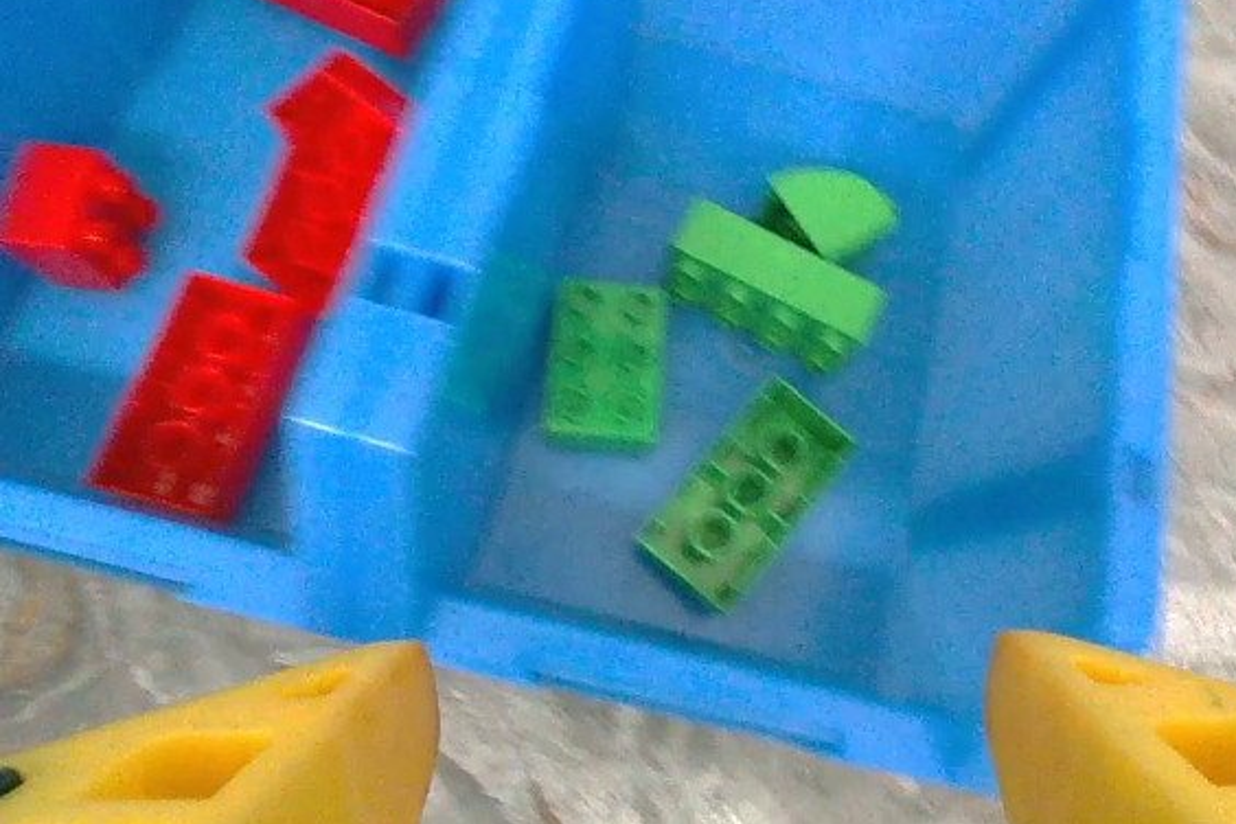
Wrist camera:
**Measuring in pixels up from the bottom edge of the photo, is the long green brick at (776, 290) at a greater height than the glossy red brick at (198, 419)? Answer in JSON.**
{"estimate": "yes"}

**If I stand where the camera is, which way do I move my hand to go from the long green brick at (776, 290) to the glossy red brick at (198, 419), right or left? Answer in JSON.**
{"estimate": "left"}

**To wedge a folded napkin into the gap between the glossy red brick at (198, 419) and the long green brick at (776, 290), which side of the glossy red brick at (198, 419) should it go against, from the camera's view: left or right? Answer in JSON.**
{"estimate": "right"}

